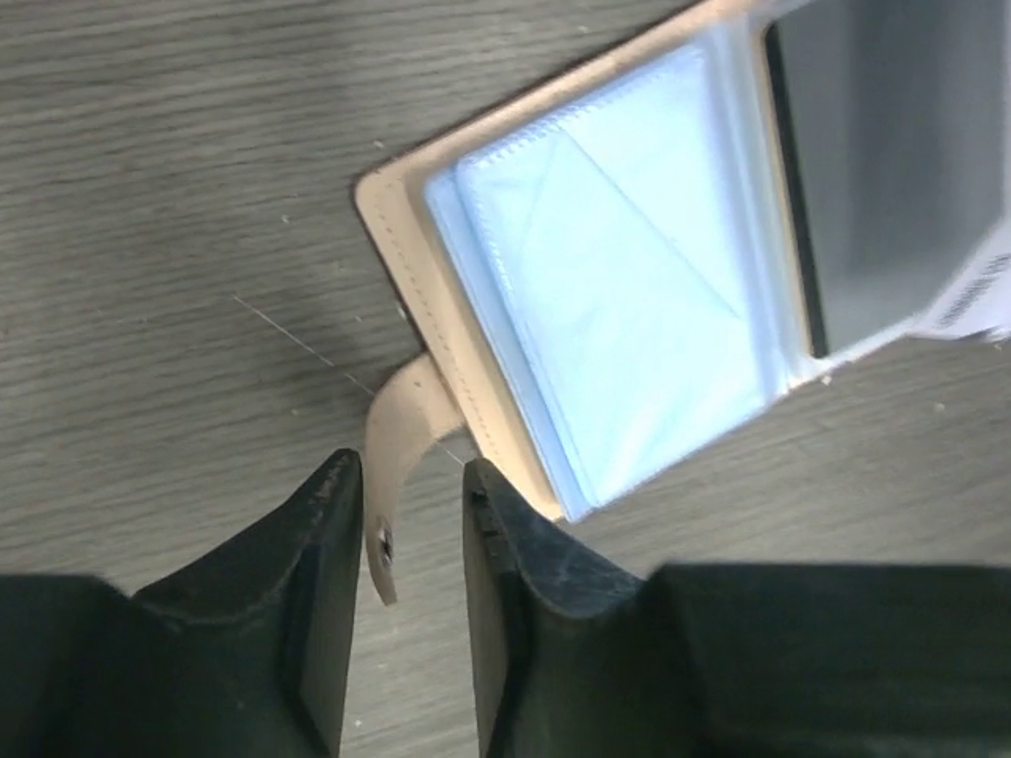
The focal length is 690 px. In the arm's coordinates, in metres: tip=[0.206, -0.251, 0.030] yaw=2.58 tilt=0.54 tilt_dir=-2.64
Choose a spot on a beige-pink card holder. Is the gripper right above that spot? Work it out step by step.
Beige-pink card holder: pixel (446, 394)
Going straight down, the gripper lands at: (395, 440)
Error right in the picture ≈ 0.013 m
Error up in the picture ≈ 0.009 m
Picture right, in the arm's axes = (cos(yaw), sin(yaw)) = (cos(2.58), sin(2.58)) = (-0.846, 0.533)
Picture up, in the arm's axes = (-sin(yaw), cos(yaw)) = (-0.533, -0.846)
Move = error right · picture right + error up · picture up = 0.013 · (-0.846, 0.533) + 0.009 · (-0.533, -0.846) = (-0.016, -0.001) m
Goal = tip + move = (0.206, -0.251) + (-0.016, -0.001) = (0.190, -0.252) m
Distance to move = √((-0.016)² + (-0.001)²) = 0.016 m
Lined up (within 0.02 m)? 0.016 < 0.02, so yes
